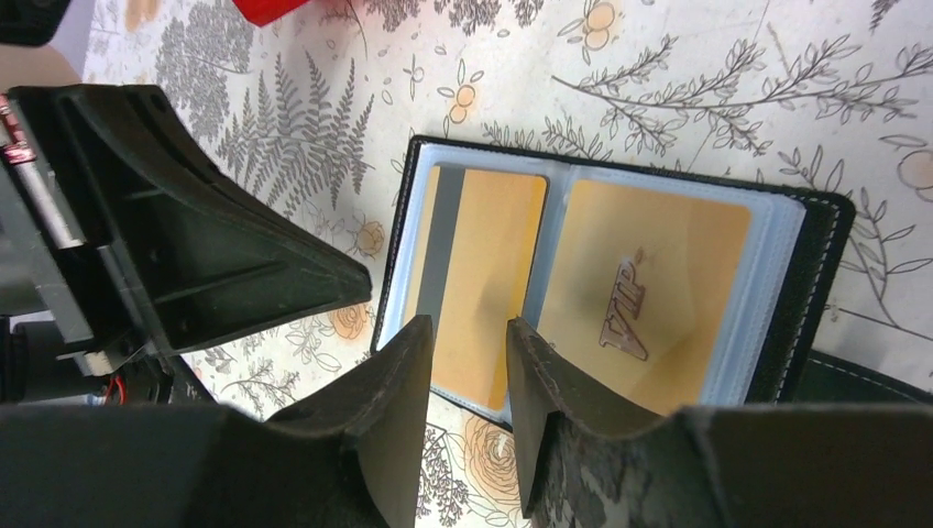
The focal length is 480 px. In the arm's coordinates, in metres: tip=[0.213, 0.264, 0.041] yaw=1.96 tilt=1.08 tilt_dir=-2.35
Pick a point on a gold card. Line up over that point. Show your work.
Gold card: pixel (652, 244)
Where the gripper would land: (528, 323)
Error right in the image ~ 0.049 m
Error up in the image ~ 0.024 m
Image right, in the arm's axes = (cos(yaw), sin(yaw)) = (cos(1.96), sin(1.96)) = (-0.379, 0.925)
Image up, in the arm's axes = (-sin(yaw), cos(yaw)) = (-0.925, -0.379)
Move = error right * image right + error up * image up = 0.049 * (-0.379, 0.925) + 0.024 * (-0.925, -0.379) = (-0.041, 0.036) m
New position = tip + move = (0.213, 0.264) + (-0.041, 0.036) = (0.172, 0.300) m
Distance to move = sqrt((-0.041)**2 + 0.036**2) = 0.055 m
Lined up already (within 0.02 m)? 0.055 >= 0.02, so no
